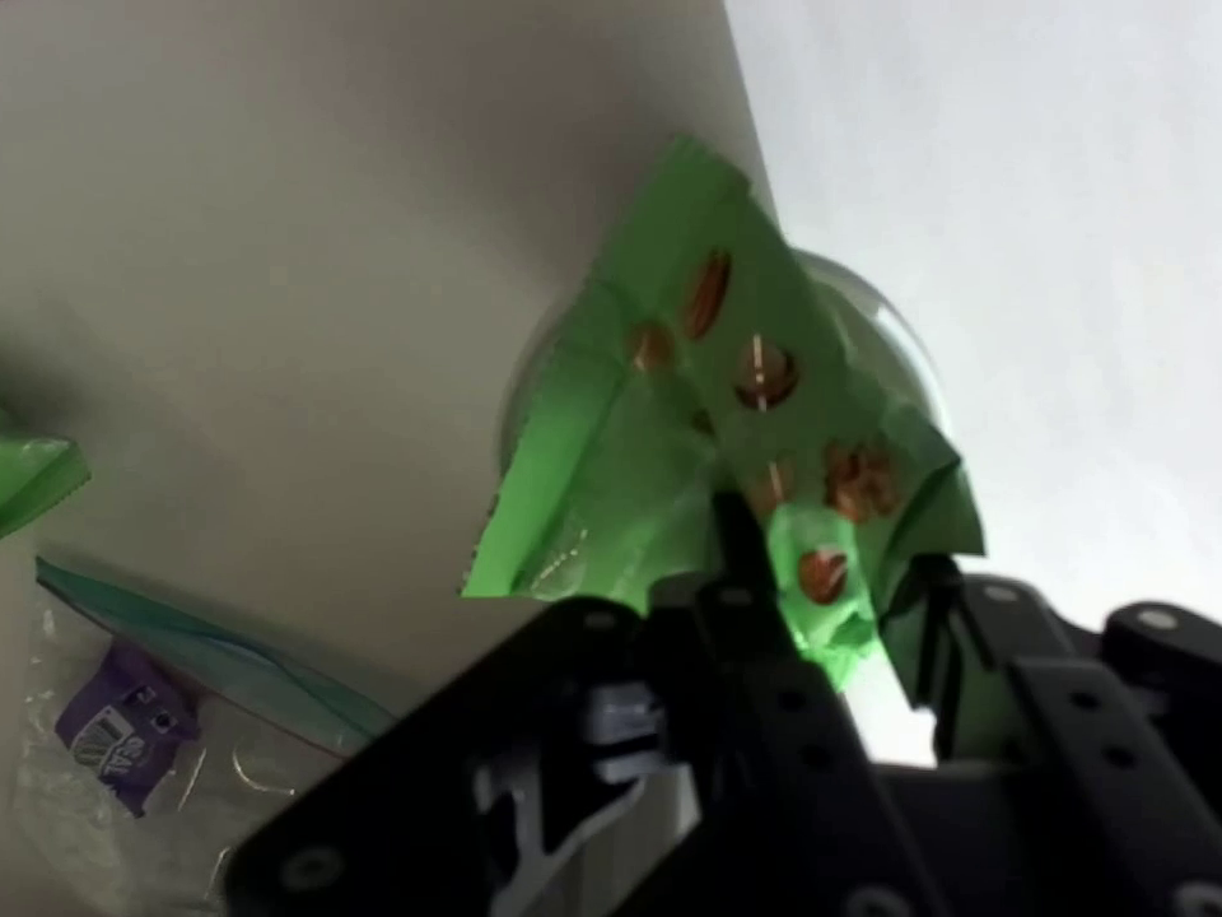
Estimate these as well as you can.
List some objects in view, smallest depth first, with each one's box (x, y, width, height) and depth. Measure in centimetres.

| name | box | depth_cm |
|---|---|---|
| purple snack wrapper | [55, 641, 145, 175] | 34.0 |
| clear plastic zip bag | [14, 560, 378, 357] | 34.4 |

